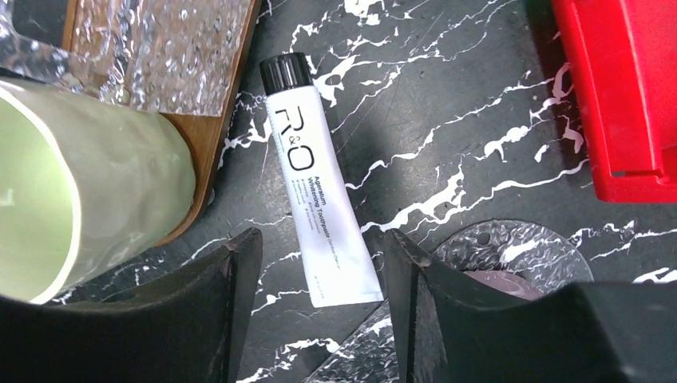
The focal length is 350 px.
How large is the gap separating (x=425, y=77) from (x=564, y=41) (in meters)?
0.071

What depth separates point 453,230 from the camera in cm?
22.3

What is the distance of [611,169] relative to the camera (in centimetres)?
17.7

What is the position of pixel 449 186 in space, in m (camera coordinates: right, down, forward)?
(0.070, -0.006, 0.218)

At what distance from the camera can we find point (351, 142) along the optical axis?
0.714 feet

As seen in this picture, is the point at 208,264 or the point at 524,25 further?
the point at 524,25

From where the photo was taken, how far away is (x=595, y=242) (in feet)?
0.713

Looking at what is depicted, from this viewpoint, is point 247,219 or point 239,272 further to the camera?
point 247,219

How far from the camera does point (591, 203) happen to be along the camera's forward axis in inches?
8.37

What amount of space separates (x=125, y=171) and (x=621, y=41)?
0.223 meters

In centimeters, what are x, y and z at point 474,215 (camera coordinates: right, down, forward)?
(8.6, 1.3, 22.0)

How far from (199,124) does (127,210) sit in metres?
0.075

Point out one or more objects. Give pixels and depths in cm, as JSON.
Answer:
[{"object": "dark-capped white toothpaste tube", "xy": [320, 183], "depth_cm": 20.0}]

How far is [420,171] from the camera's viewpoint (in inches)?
8.57

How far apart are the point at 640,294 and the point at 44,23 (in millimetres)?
166

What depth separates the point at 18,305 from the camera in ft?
0.127

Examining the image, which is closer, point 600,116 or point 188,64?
point 188,64

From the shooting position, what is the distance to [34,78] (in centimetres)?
11.5
